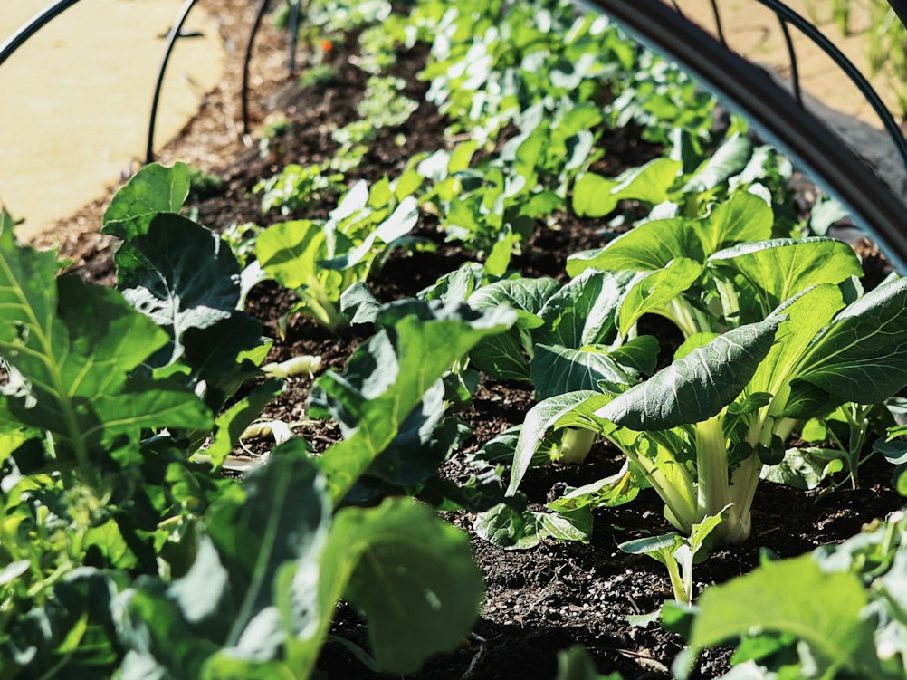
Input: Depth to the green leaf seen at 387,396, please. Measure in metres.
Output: 1.81 m.
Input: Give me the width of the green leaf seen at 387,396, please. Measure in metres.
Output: I'd estimate 0.10 m.
